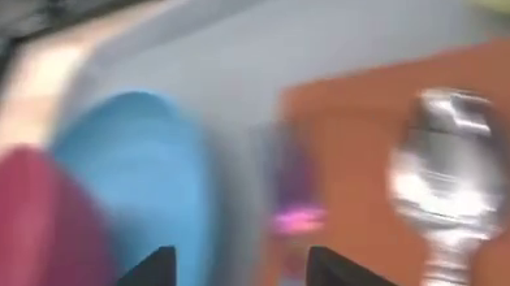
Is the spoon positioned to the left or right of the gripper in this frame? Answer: right
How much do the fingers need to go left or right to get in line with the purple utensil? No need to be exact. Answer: 3 centimetres right
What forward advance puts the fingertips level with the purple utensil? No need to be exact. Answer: 9 centimetres
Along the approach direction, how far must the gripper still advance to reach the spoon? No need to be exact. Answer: 5 centimetres
